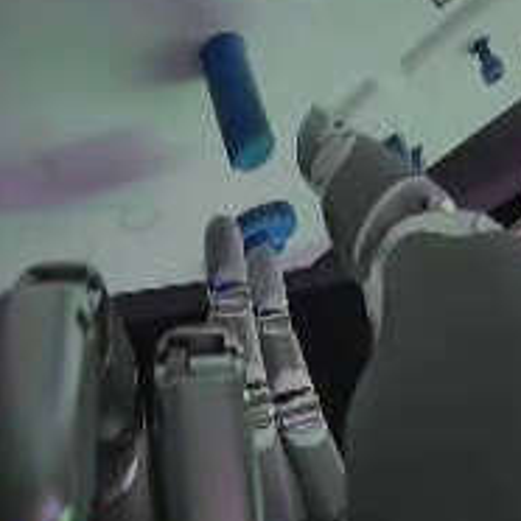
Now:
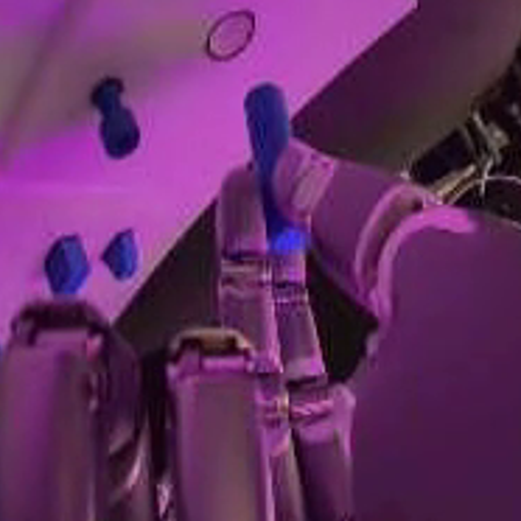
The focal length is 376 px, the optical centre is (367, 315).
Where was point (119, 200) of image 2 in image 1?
[429, 121]
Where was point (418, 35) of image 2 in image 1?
out of view
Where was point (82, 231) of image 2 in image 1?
[401, 135]
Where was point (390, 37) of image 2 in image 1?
out of view
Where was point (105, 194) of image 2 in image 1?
[427, 113]
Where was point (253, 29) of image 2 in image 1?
out of view
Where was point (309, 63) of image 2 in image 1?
out of view
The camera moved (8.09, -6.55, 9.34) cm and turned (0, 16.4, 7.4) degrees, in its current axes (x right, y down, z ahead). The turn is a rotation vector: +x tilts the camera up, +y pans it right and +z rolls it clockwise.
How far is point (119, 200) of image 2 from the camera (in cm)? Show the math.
In image 1: (429, 121)
Lens distortion: too large to triangulate
Estimated depth ≈ 16.1 cm
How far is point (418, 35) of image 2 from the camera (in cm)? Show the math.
In image 1: out of view, so can't triangulate
Estimated depth ≈ 24.1 cm
